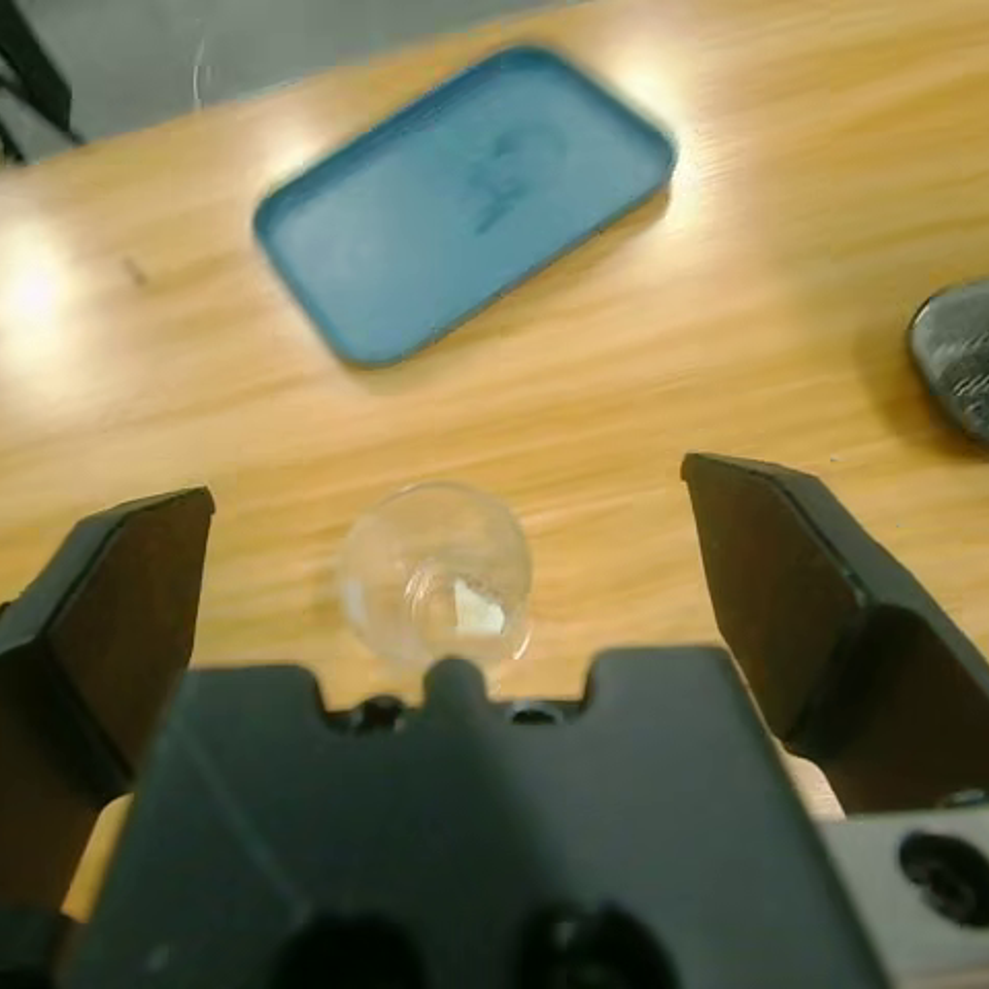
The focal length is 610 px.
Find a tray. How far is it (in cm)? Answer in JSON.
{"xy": [404, 231], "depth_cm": 38.7}
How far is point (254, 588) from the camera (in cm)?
32.7
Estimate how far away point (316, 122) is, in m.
0.44
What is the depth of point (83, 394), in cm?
39.5
